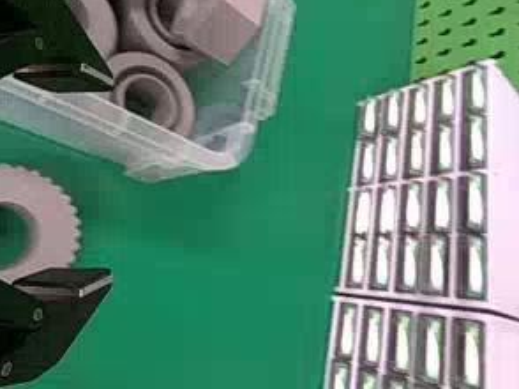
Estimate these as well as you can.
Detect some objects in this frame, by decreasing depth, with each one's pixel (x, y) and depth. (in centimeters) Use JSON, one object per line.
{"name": "gray plastic ring", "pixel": [145, 96], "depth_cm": 38.8}
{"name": "gray plastic ring", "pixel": [124, 66], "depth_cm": 34.7}

